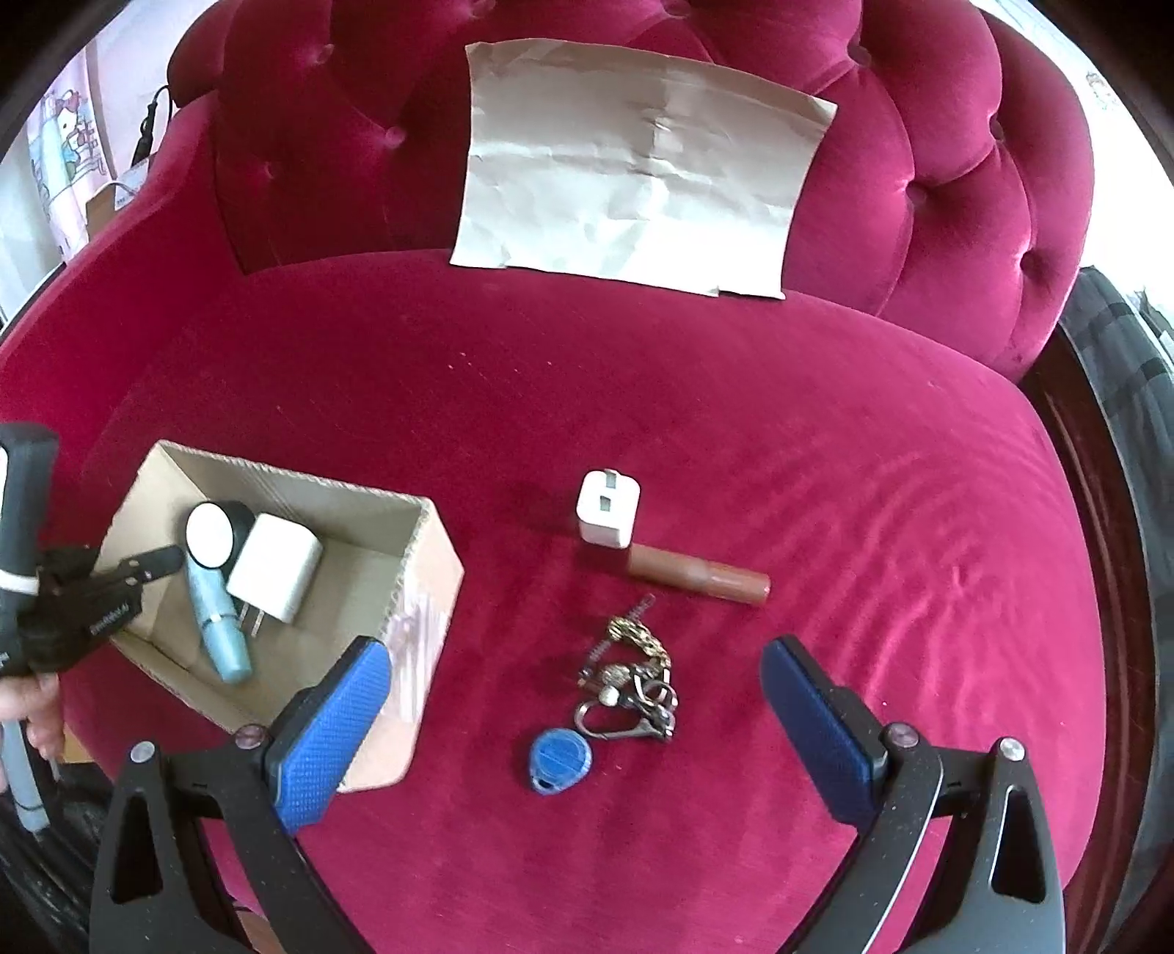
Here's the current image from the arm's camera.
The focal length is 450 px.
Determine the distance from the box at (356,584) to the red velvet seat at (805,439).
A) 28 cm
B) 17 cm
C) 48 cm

A

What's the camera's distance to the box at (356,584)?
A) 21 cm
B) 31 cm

A

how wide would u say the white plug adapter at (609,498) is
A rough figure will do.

3 cm

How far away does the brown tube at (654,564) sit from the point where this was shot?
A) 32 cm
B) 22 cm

B

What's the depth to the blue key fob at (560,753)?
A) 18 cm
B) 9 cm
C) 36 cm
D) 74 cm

A

